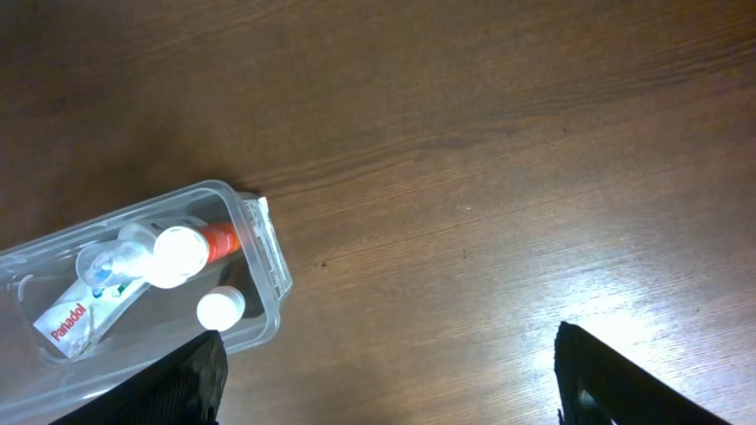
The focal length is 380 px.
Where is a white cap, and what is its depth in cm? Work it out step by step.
Pixel: (221, 302)
Edge pixels: (208, 292), (234, 324)
Apparent size = √((234 - 208)² + (324 - 292)²) = 41 px
True size ≈ 3.1 cm
Depth = focal length × true size / apparent size = 380 × 3.1 / 41 = 28.7 cm
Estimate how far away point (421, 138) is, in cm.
37.7
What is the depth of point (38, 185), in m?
0.397
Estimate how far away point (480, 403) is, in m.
0.395
